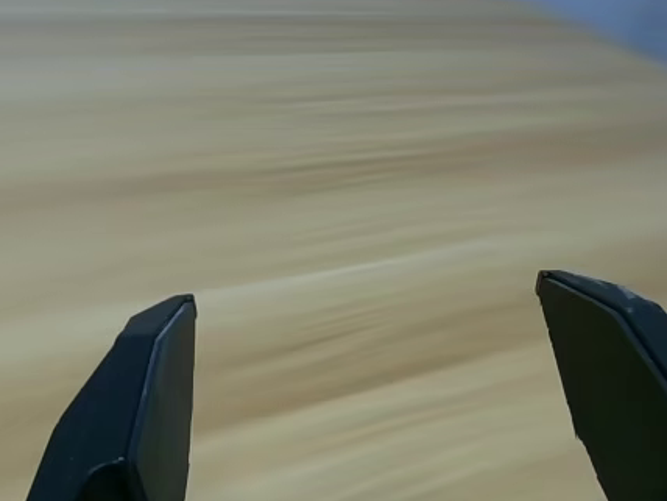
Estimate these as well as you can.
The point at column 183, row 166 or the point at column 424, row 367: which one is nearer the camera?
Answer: The point at column 424, row 367, I think.
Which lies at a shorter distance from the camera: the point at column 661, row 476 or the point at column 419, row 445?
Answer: Looks like the point at column 661, row 476.
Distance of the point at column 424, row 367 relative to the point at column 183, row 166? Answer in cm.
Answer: ~17.8 centimetres
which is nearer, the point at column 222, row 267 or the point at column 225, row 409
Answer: The nearer one is the point at column 225, row 409.
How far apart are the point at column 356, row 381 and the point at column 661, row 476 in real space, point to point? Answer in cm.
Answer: Close to 16.8 centimetres.
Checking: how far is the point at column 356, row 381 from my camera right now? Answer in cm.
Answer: I'd estimate 24.6 centimetres.
